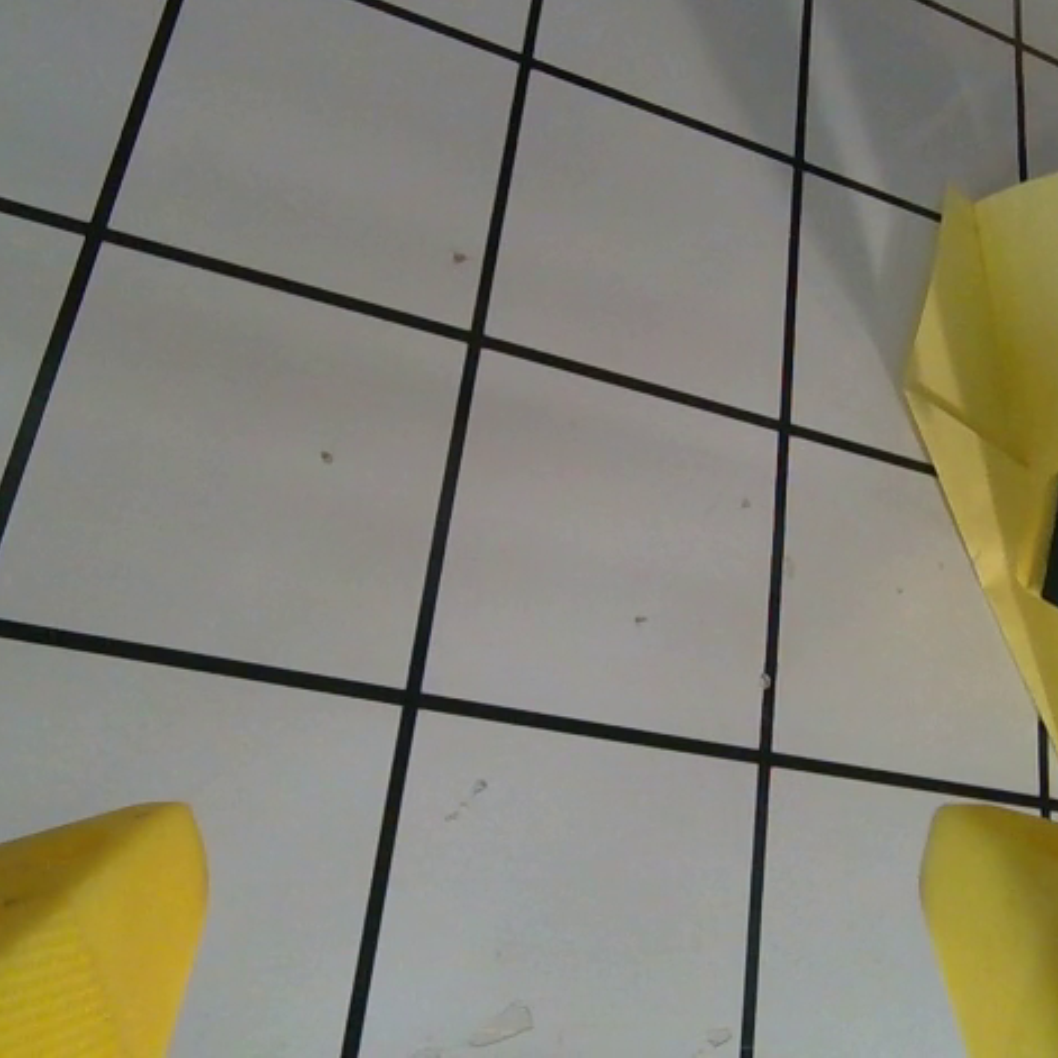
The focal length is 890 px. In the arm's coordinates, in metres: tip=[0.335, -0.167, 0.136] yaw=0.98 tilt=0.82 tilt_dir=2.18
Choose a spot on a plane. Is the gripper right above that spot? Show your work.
Plane: at (1047, 362)
Spot straight below the gripper: (364, 813)
Error right in the image ≈ 0.216 m
Error up in the image ≈ 0.144 m
Image right, in the arm's axes = (cos(yaw), sin(yaw)) = (cos(0.98), sin(0.98)) = (0.557, 0.830)
Image up, in the arm's axes = (-sin(yaw), cos(yaw)) = (-0.830, 0.557)
Move = error right × image right + error up × image up = 0.216 × (0.557, 0.830) + 0.144 × (-0.830, 0.557) = (0.001, 0.259) m
New position = tip + move = (0.335, -0.167) + (0.001, 0.259) = (0.336, 0.092) m
Length of the move = √(0.001² + 0.259²) = 0.259 m
Lined up (within 0.02 m)? 0.259 ≥ 0.02, so no
